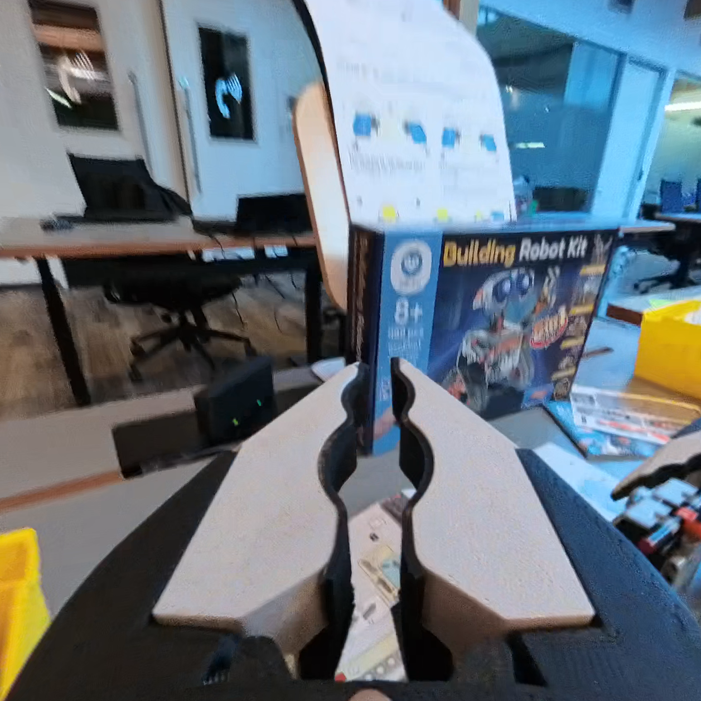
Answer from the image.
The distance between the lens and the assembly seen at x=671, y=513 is 214 millimetres.
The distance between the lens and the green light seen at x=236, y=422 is 514 millimetres.
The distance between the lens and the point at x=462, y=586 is 63 millimetres.
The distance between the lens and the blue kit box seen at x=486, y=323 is 466 millimetres.
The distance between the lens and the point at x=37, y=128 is 3766 millimetres.
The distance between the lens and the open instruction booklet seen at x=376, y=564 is 312 millimetres.
